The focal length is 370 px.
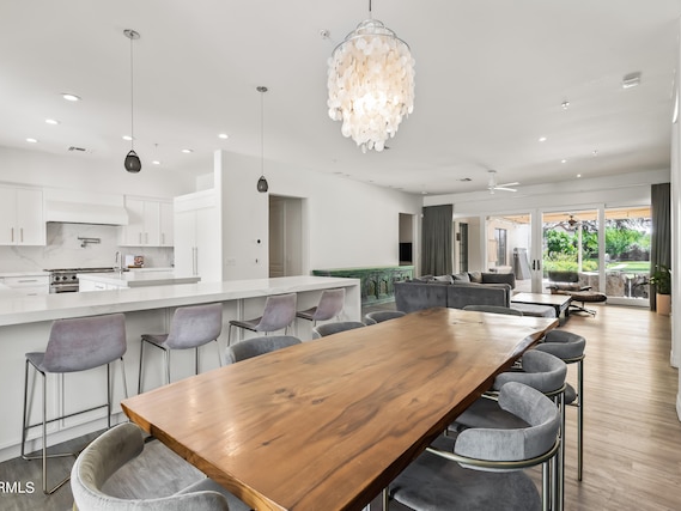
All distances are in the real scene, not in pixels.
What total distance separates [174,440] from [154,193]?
270 inches

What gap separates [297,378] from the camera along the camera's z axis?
56.7 inches

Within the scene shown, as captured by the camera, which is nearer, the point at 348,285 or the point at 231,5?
the point at 231,5

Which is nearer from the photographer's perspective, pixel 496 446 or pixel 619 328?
pixel 496 446

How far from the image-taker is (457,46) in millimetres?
2958

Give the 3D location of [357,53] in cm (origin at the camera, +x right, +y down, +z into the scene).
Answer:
(8, -101, 184)

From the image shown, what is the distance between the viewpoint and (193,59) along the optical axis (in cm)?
307

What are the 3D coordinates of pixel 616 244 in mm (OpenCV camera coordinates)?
(6078, -238, 8257)

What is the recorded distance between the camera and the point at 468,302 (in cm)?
527

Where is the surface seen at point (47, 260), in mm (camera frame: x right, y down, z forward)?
(-4760, 77, 5851)

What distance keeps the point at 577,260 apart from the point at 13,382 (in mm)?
9958

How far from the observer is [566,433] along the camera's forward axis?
254cm

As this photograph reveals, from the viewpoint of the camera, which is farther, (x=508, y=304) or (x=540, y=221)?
(x=540, y=221)

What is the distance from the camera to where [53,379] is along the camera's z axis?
226 centimetres

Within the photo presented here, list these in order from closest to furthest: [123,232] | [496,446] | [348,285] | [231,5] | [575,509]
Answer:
[496,446] < [575,509] < [231,5] < [348,285] < [123,232]

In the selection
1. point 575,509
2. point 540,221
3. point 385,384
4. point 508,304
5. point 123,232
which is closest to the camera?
point 385,384

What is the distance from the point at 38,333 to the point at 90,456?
186 cm

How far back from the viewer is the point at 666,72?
11.4 ft

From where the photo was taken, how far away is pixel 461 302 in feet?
17.5

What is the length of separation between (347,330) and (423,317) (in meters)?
0.67

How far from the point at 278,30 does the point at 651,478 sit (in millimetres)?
3644

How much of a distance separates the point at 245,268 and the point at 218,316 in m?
3.44

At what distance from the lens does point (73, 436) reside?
2400mm
